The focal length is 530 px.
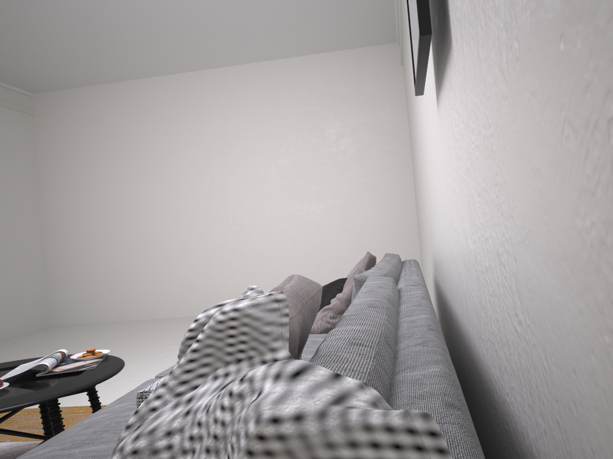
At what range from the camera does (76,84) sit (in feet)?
23.2

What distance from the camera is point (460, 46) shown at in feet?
3.47

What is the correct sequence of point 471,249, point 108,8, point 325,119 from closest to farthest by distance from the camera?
point 471,249
point 108,8
point 325,119

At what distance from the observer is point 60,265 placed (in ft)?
23.8

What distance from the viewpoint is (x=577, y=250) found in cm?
44

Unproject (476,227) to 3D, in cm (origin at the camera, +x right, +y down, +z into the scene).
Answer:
(30, -1, 106)

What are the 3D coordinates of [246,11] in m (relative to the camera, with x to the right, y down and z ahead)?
(-0.81, -2.19, 5.31)

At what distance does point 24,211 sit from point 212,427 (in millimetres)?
7543

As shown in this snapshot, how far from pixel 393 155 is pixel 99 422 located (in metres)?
5.55

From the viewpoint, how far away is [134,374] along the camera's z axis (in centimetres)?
398

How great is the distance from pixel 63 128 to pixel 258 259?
3.27 m

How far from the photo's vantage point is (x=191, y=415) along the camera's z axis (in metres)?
0.57

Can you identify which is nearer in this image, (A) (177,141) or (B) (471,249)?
(B) (471,249)

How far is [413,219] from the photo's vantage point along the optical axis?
21.5 feet

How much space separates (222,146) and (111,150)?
5.10ft

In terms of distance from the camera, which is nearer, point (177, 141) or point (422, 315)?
point (422, 315)

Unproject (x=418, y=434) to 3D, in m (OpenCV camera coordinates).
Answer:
(0.07, 0.17, 0.43)

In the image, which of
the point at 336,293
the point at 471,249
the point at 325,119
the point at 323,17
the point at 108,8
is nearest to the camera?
the point at 471,249

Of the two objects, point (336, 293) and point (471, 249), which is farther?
point (336, 293)

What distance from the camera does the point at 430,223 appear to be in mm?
3095

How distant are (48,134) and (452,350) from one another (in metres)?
6.98

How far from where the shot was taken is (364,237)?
6.66 metres

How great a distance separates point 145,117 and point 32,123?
163cm
